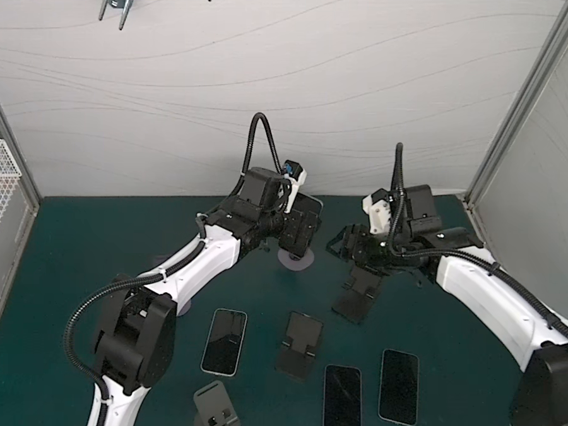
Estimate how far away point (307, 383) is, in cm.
91.6
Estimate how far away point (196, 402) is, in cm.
79.4
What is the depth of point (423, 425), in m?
0.861
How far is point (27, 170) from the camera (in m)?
1.177
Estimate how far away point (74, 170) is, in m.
1.201
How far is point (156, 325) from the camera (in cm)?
55.6
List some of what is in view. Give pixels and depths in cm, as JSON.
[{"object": "white centre phone", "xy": [211, 360], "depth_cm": 93.4}, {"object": "dark angular stand", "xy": [355, 303], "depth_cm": 102.0}, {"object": "dark centre stand", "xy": [298, 349], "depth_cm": 91.5}]
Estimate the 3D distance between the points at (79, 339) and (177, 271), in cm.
14.9
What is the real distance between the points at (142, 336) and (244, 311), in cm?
46.7
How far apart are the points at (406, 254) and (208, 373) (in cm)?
47.4
